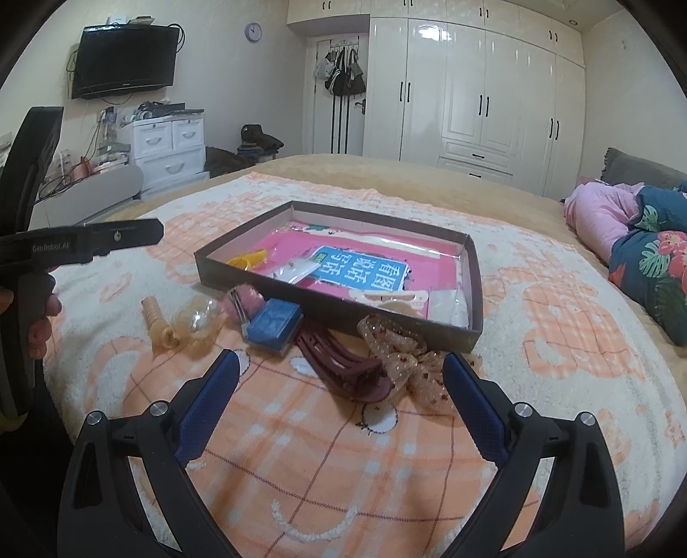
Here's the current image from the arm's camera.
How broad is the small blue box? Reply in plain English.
That'd be about 3.4 centimeters.

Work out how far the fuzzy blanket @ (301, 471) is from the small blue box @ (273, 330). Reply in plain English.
About 10.4 centimeters.

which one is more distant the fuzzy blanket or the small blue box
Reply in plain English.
The small blue box sits farther back.

